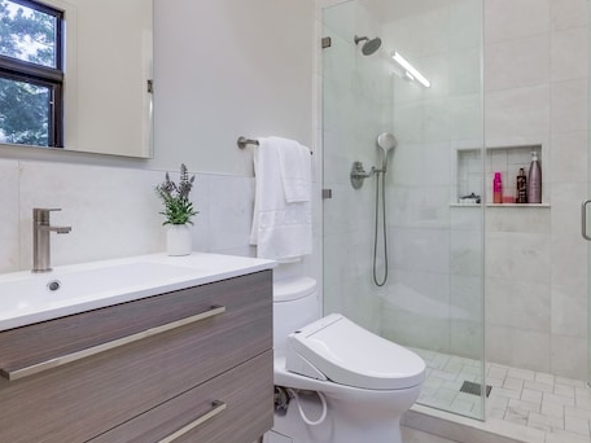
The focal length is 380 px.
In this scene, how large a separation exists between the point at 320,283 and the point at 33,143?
1458 millimetres

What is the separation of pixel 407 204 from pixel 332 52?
3.24 ft

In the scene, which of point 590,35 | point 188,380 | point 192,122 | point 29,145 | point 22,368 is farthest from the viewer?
point 590,35

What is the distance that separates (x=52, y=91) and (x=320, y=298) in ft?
5.08

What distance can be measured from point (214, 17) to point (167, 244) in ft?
3.02

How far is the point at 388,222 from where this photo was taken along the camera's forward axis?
2278mm

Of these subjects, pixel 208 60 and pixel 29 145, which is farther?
pixel 208 60

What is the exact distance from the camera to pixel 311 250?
6.16ft

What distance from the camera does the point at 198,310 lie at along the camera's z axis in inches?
37.1

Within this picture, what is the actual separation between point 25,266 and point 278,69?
51.9 inches

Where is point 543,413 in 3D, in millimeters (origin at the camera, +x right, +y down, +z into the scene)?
(1198, 927, 1756)

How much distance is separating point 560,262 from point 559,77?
3.56ft

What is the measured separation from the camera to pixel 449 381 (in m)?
1.95

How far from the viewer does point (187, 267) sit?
1.18m

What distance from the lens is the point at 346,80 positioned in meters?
2.24

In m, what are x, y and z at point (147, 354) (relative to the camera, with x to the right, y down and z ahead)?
(-0.30, 0.27, 0.84)

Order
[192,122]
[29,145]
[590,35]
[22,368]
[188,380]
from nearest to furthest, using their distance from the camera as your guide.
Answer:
1. [22,368]
2. [188,380]
3. [29,145]
4. [192,122]
5. [590,35]

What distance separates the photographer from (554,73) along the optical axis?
2066 mm

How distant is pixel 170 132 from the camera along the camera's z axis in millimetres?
1422

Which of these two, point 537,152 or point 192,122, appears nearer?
point 192,122

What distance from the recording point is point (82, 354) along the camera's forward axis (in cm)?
73

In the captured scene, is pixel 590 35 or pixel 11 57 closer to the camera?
pixel 11 57

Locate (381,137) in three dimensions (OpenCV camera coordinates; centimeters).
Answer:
(53, -51, 226)
